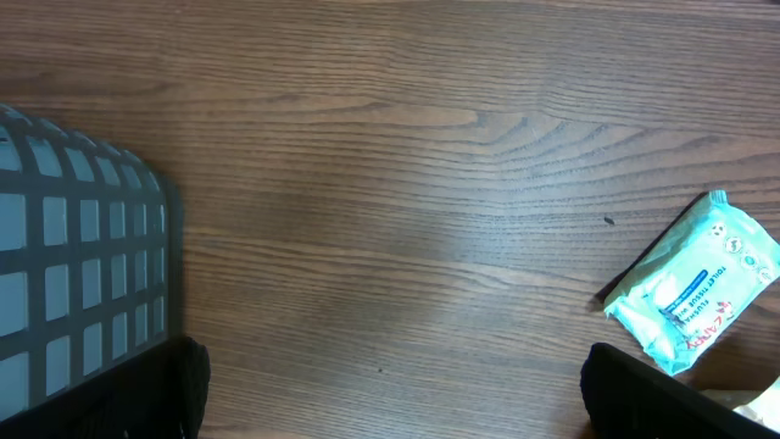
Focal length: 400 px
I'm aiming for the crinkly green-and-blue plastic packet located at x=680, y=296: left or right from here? I'm going with right.
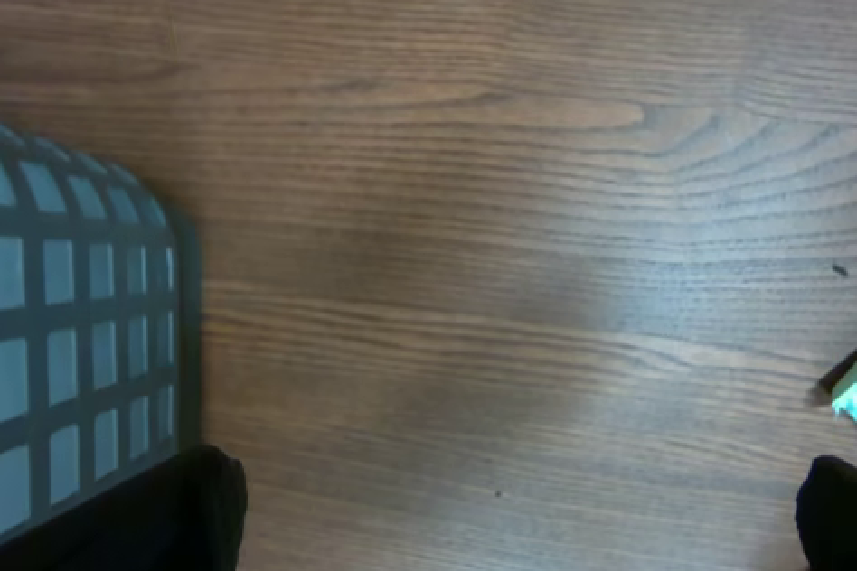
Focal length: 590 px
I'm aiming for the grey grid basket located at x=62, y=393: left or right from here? I'm going with left.
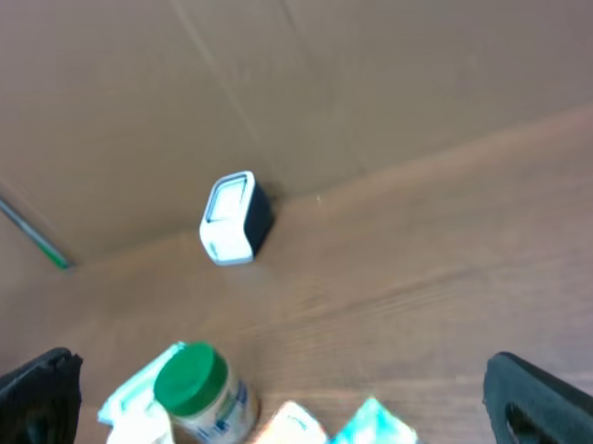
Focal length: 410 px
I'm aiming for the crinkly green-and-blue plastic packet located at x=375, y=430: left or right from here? I'm going with right.
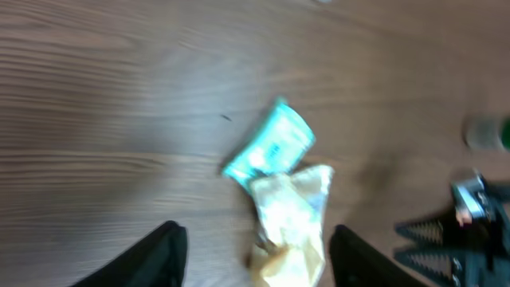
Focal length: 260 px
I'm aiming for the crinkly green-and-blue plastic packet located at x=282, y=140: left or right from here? I'm going with right.
